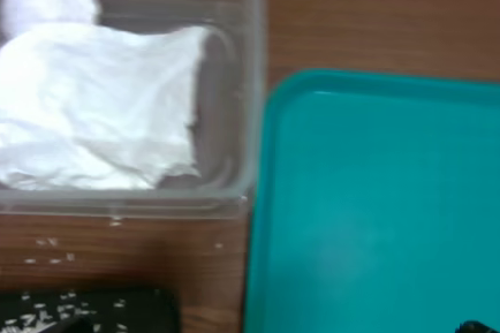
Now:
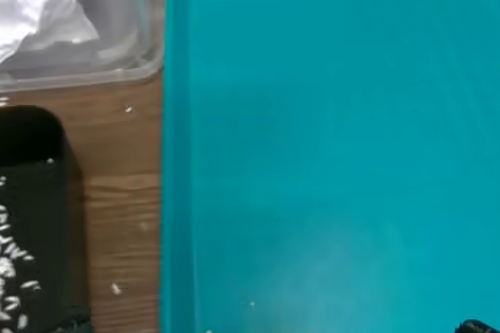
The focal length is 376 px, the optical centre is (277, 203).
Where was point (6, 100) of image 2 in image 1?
[118, 225]
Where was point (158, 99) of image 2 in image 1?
[243, 237]
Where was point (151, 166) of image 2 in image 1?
[233, 304]
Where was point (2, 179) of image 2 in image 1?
[122, 301]
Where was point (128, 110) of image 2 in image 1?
[219, 245]
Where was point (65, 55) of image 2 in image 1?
[171, 188]
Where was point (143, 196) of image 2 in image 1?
[226, 330]
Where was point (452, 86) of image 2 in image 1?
[496, 261]
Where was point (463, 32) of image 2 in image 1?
out of view
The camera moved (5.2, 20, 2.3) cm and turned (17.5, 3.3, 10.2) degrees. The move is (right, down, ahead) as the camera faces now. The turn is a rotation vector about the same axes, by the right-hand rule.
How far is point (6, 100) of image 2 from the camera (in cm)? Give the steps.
Match in image 1: (118, 225)
Lens distortion: small
Without the rotation = (118, 225) rotated by (-17.5, -3.3, -10.2) degrees = (96, 382)
Disparity in y = 382 - 100 = 282 px
Pixels from centre = 382 - 203 = 179 px
Depth = (focal length × move down - pixels from centre × move ahead) / disparity = (376 × 20 - 179 × 2.3) / 282 = (7520 - 411.7) / 282 = 7108.3 / 282 = 25.2 cm
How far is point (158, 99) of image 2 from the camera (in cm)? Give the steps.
Match in image 1: (243, 237)
Lens distortion: small
Without the rotation = (243, 237) rotated by (-17.5, -3.3, -10.2) degrees = (235, 368)
Disparity in y = 368 - 99 = 269 px
Pixels from centre = 368 - 203 = 165 px
Depth = (focal length × move down - pixels from centre × move ahead) / disparity = (376 × 20 - 165 × 2.3) / 269 = (7520 - 379.5) / 269 = 7140.5 / 269 = 26.5 cm
